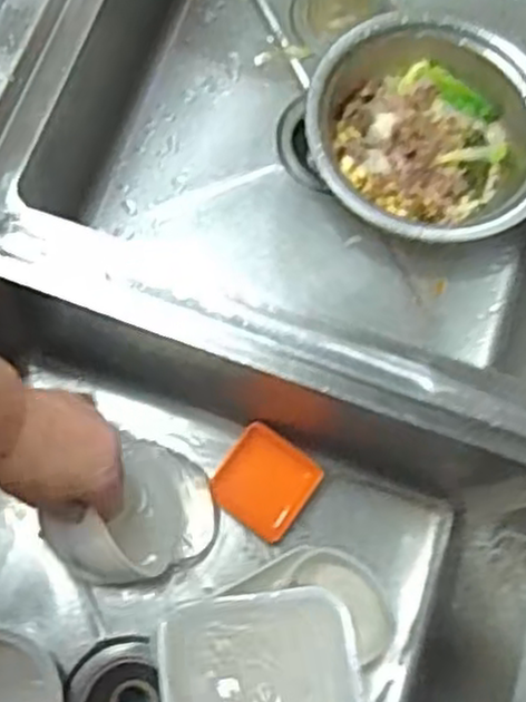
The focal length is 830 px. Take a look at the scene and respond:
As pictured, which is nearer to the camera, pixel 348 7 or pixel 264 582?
pixel 264 582

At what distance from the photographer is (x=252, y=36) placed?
852 millimetres

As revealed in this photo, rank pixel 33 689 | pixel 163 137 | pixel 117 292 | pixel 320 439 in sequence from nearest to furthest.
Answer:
1. pixel 117 292
2. pixel 33 689
3. pixel 320 439
4. pixel 163 137

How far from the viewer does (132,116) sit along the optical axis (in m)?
0.809

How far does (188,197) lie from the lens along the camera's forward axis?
2.630ft

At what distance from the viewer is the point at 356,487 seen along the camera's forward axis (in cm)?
74.1

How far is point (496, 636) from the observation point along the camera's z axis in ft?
2.313

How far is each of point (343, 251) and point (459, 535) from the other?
0.278 meters

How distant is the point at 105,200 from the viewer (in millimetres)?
779

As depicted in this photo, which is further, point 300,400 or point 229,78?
point 229,78

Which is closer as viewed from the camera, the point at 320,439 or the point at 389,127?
the point at 320,439

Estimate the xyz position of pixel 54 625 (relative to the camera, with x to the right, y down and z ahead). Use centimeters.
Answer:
(-17.5, 22.7, 69.2)

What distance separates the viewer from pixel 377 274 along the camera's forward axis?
2.637ft

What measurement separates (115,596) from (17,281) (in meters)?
0.299

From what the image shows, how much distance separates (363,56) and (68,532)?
0.521 metres

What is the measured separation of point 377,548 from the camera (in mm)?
730

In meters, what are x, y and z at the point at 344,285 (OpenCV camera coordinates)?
(0.076, -0.063, 0.802)

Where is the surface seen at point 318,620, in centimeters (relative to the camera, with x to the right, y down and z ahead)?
(4.2, 21.5, 68.7)

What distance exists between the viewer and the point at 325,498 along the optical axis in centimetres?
73.2

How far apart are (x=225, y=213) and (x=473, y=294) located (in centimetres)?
24.5

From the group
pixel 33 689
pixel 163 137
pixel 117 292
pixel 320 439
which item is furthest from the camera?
pixel 163 137

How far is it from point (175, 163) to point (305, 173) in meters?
0.129

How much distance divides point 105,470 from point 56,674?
0.232 metres
